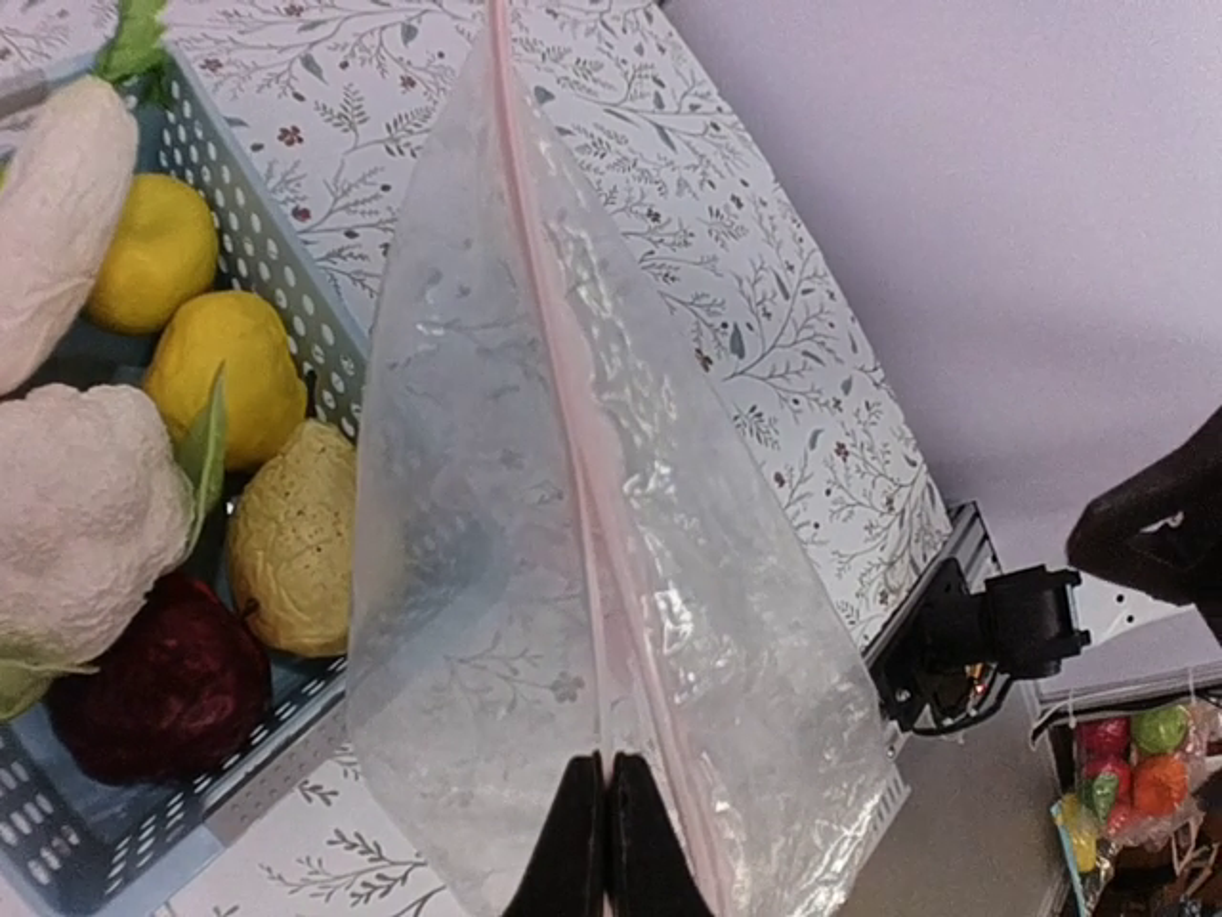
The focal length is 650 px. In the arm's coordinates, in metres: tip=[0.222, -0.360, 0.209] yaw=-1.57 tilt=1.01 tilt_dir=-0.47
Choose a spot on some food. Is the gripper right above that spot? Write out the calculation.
Food: pixel (291, 526)
Where the gripper would land: (333, 726)
Gap right in the picture ≈ -0.036 m
Gap up in the picture ≈ 0.068 m
Picture right, in the arm's axes = (cos(yaw), sin(yaw)) = (cos(-1.57), sin(-1.57)) = (0.001, -1.000)
Picture up, in the arm's axes = (-sin(yaw), cos(yaw)) = (1.000, 0.001)
Move = gap right · picture right + gap up · picture up = -0.036 · (0.001, -1.000) + 0.068 · (1.000, 0.001) = (0.068, 0.036) m
New position = tip + move = (0.222, -0.360) + (0.068, 0.036) = (0.290, -0.324) m
Length of the move = √(0.068² + 0.036²) = 0.077 m
Lined up (within 0.02 m)? 0.077 ≥ 0.02, so no
